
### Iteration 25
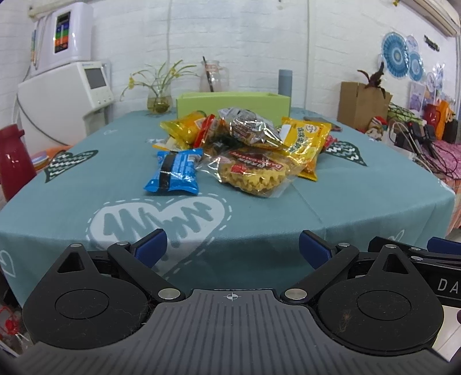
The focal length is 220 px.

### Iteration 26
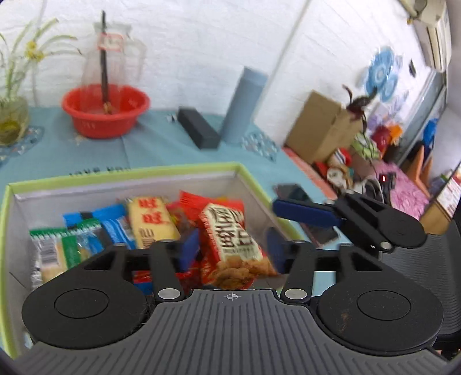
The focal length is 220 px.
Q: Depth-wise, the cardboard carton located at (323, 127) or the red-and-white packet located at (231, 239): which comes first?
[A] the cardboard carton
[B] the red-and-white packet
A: B
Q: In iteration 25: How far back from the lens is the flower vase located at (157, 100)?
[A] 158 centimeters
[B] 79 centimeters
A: B
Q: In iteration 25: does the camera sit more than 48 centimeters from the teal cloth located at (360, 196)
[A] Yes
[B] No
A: B
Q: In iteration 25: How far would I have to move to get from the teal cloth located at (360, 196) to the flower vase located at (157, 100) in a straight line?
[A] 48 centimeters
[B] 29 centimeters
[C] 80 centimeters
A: C
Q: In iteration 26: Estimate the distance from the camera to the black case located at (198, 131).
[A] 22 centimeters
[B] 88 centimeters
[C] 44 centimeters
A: C
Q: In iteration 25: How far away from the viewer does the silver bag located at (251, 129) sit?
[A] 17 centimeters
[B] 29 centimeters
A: B
